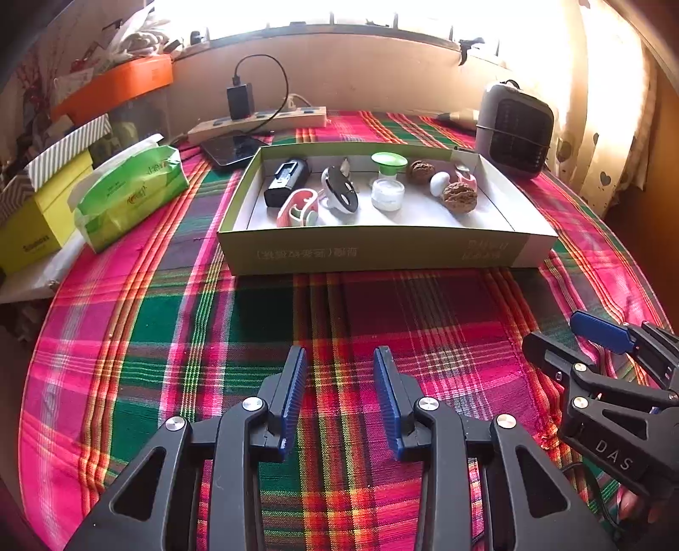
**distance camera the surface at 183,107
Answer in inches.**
16.3

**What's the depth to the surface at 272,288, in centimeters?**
15.6

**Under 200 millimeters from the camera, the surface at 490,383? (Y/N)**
Y

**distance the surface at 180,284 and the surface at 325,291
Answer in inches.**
4.0

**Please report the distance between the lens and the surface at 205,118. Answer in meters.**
0.450

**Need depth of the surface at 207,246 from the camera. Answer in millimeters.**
183

